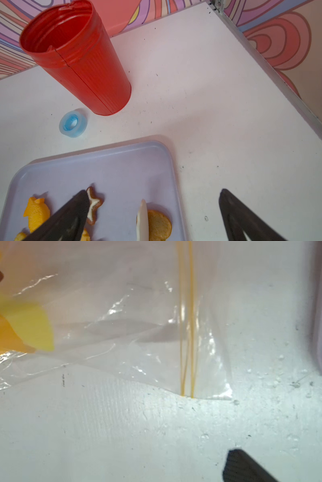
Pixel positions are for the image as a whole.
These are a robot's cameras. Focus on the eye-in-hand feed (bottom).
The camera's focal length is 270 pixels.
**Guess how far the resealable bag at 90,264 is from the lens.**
I'd say 7.1in.

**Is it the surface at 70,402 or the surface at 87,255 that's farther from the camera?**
Farther: the surface at 70,402

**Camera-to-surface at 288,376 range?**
Around 8.1in.

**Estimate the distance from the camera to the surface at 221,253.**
The depth is 7.0in.

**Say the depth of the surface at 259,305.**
I'd estimate 7.4in.

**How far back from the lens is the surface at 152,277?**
7.2in or so.

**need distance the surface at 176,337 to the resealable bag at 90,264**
Looks like 3.1in.

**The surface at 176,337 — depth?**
Around 7.8in.

